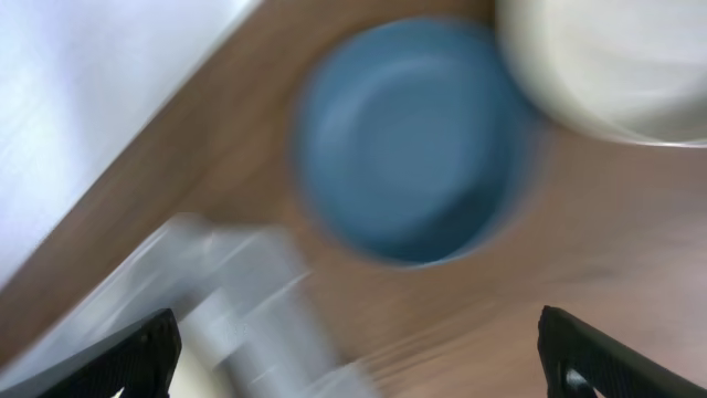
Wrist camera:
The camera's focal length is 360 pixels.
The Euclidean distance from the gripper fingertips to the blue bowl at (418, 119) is 0.276 meters.
